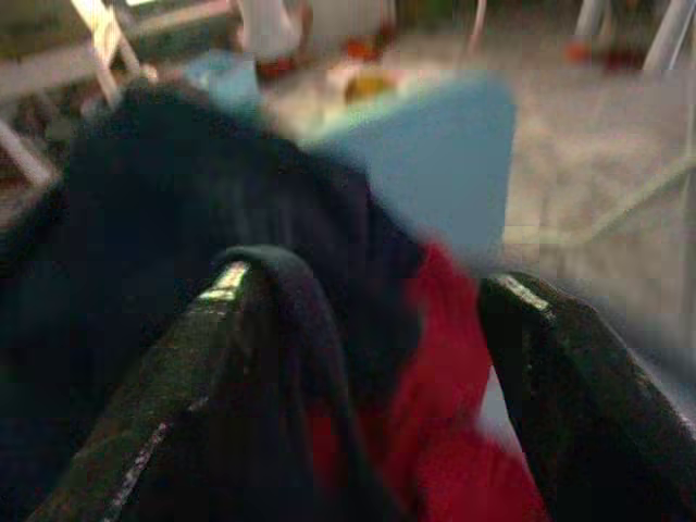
The surface at (509, 121) and the surface at (614, 270) are 30.2 inches apart.
Measured from the camera, the surface at (510, 298) is 3.3 inches away.
The surface at (509, 121) is at a depth of 13.4 inches.
Relative to the camera, the surface at (186, 353) sits at a depth of 2.6 inches.
